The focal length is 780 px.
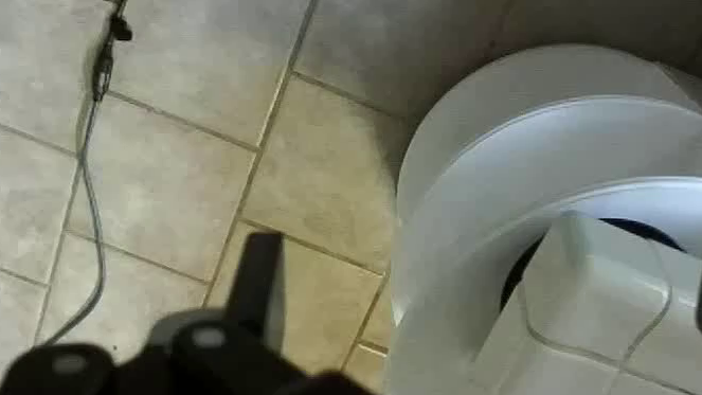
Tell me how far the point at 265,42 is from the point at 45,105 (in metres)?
0.42

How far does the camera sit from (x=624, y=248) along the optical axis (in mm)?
428

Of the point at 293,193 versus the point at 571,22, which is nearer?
the point at 571,22

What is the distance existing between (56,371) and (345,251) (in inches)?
53.18

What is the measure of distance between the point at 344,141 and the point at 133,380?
125.3 cm

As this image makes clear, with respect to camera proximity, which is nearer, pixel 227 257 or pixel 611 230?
pixel 611 230

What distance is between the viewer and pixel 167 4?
128.5 cm

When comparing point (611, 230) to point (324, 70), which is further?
point (324, 70)

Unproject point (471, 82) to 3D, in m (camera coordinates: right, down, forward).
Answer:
(0.193, -0.186, 1.244)

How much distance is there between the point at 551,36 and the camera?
1.25 meters

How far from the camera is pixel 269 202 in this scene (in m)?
1.42

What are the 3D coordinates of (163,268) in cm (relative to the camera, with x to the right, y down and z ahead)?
(-36.2, 13.6, 149.6)

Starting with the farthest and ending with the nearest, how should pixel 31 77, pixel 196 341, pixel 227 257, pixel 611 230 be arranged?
pixel 227 257
pixel 31 77
pixel 611 230
pixel 196 341

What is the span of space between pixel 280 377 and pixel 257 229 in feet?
4.43

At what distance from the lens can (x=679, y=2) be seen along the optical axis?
1214 mm

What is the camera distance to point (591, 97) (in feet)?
3.15

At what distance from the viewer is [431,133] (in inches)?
48.12

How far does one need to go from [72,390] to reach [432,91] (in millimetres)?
1238

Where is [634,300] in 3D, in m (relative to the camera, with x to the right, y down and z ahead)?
(0.147, 0.053, 0.405)

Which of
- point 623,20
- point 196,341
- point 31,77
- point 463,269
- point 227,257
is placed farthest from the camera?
point 227,257

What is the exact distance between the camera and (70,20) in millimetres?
1308

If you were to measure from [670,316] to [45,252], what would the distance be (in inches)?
52.37

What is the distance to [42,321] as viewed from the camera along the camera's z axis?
5.134ft
